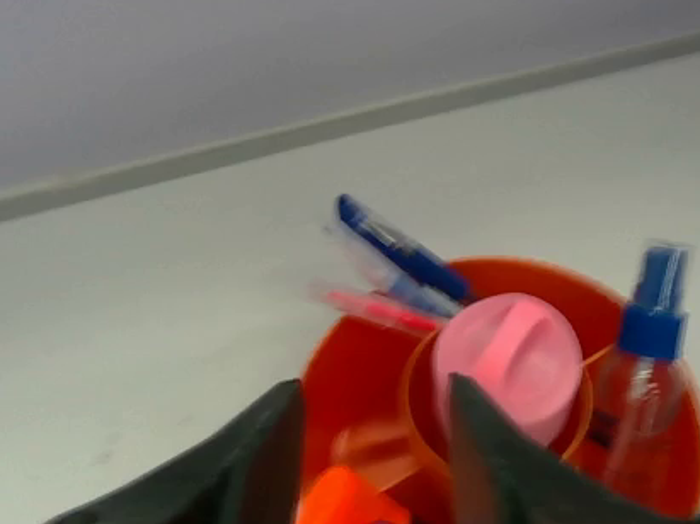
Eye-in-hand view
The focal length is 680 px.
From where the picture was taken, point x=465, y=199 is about 43.2 cm away.
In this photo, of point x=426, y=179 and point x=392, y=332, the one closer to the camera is point x=392, y=332.
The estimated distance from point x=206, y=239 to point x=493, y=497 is 37.7 cm.
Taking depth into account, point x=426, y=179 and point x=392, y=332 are 19.9 cm apart.
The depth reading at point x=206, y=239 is 44.0 cm.
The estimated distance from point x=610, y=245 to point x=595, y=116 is 11.7 cm.
